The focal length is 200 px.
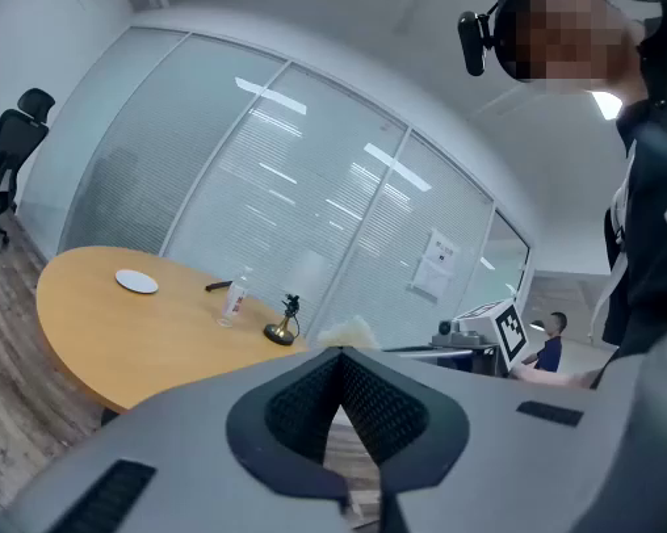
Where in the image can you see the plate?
(137, 282)

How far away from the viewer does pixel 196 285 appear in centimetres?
81.9

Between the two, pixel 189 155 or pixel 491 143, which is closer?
pixel 189 155

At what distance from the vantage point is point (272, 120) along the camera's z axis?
1106 mm

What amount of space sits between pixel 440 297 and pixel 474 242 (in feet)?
1.971

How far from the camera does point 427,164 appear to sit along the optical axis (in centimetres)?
136.1

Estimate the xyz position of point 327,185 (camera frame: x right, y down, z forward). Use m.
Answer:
(-0.040, -0.529, 1.226)

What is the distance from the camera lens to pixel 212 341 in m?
0.520

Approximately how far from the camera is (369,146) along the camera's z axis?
125.8 centimetres

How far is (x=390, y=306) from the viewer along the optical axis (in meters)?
1.397

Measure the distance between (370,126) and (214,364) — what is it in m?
1.630

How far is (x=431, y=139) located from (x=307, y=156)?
102.2 cm

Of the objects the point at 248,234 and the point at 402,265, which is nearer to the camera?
the point at 248,234

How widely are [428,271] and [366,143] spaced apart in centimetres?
105.9

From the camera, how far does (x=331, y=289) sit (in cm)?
128.0

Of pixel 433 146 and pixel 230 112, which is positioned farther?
pixel 433 146

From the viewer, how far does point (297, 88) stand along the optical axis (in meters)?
1.111

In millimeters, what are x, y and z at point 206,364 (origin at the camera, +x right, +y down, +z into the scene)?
(-313, 249, 424)
